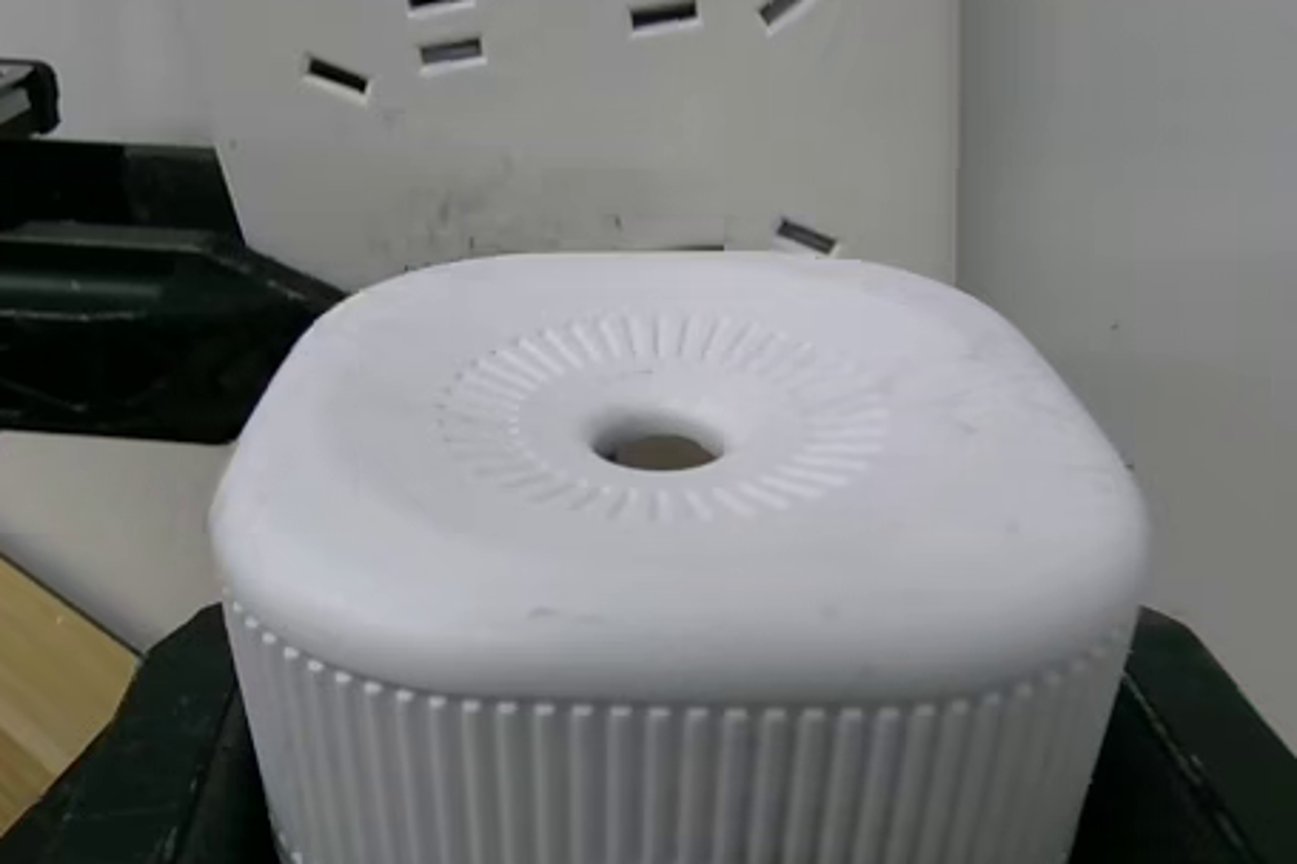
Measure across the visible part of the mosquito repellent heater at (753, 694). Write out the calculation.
Physical size: about 5.1 cm
Opposite edges: (241, 679), (1113, 705)
Apparent size = sqrt((1113 - 241)^2 + (705 - 679)^2) = 872 px
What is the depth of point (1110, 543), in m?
0.062
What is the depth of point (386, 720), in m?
0.059
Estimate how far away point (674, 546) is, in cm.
6.1
